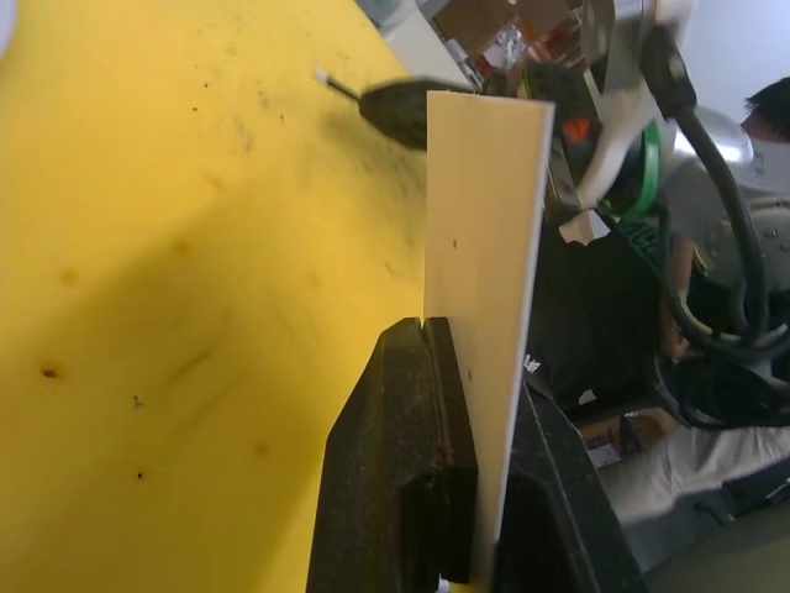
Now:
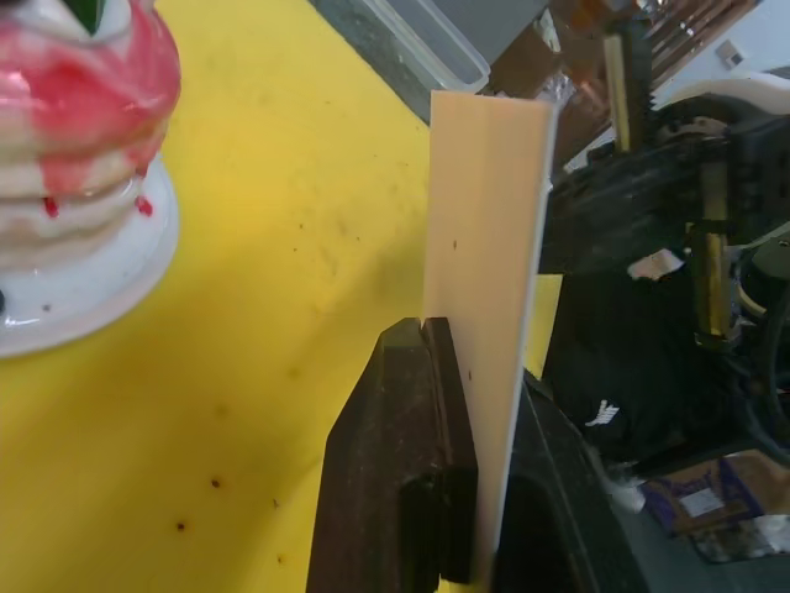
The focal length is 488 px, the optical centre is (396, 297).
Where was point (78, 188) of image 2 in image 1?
out of view
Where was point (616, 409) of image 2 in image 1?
[538, 364]
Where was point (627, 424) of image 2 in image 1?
[546, 380]
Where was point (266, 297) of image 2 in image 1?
[149, 154]
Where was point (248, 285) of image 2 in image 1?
[125, 136]
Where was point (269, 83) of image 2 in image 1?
out of view
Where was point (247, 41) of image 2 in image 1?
out of view
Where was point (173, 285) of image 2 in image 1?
[3, 109]
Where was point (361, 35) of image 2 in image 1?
out of view
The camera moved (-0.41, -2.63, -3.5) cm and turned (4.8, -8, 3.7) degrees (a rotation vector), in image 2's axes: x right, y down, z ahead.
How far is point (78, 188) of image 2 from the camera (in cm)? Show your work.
Same point in image 1: out of view, so can't triangulate
Estimated depth ≈ 11.7 cm
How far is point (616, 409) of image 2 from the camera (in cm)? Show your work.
Same point in image 1: (538, 364)
Lens distortion: small
Without the rotation = (538, 364) rotated by (-4.8, 8, -3.7) degrees = (624, 399)
Disparity in y = 399 − 409 = -10 px
Pixels from centre = 399 − 297 = 102 px
Depth = (focal length × move down − pixels from centre × move ahead) / disparity = (488 × (-2.63) − 102 × (-3.5)) / (-10) = (-1283.44 − (-357)) / (-10) = -926.44 / (-10) = 92.6 cm
